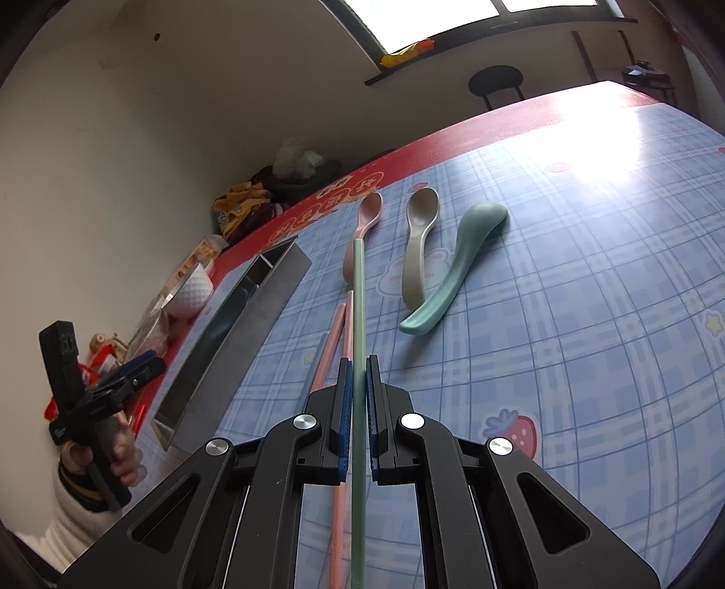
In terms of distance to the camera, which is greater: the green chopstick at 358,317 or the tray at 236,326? the tray
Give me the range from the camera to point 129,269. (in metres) about 0.732 m
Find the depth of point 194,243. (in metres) about 0.989 m
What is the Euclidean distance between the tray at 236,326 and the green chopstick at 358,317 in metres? about 0.169 m
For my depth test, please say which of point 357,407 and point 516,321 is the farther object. point 516,321
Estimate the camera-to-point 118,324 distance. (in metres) about 0.664 m
